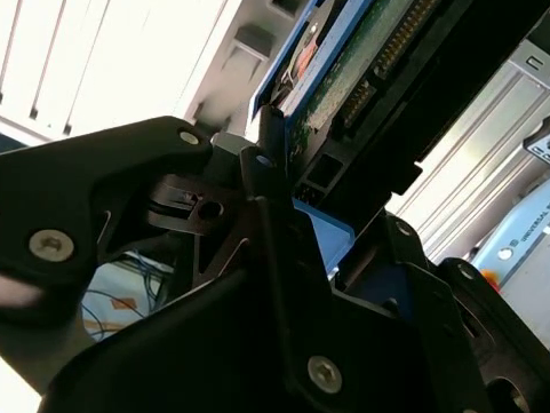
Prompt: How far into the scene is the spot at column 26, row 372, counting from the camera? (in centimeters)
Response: Approximately 6.4 cm.

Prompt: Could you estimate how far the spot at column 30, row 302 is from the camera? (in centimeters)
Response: That's 6.6 cm.

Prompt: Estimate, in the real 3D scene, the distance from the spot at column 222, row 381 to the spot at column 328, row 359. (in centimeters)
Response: Approximately 1.7 cm.

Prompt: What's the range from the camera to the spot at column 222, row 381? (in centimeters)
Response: Around 6.7 cm.

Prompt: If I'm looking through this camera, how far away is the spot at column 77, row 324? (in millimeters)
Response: It's roughly 73 mm from the lens.

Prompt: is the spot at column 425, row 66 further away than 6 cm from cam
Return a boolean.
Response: True

